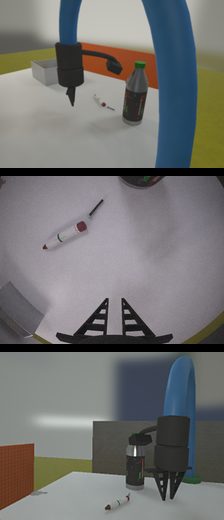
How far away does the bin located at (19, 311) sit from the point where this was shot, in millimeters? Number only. 191
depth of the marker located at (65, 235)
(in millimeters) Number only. 142
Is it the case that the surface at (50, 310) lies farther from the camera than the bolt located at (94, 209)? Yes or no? yes
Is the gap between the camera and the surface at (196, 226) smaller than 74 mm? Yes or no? no
